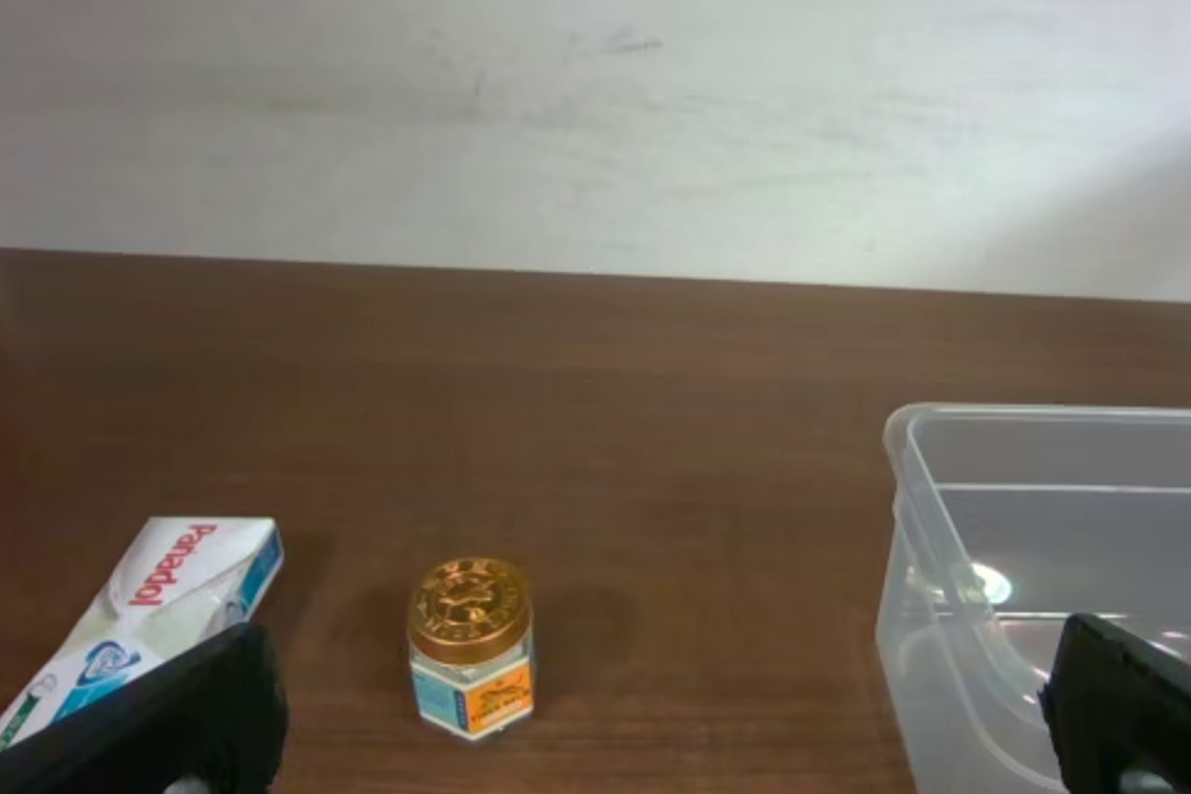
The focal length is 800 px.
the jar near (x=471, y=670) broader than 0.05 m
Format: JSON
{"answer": false}
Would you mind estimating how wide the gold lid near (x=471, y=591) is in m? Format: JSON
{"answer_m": 0.039}
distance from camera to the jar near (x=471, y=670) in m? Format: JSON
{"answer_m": 0.252}
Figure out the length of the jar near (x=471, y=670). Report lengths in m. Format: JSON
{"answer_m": 0.060}
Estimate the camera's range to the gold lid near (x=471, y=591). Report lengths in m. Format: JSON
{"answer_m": 0.263}
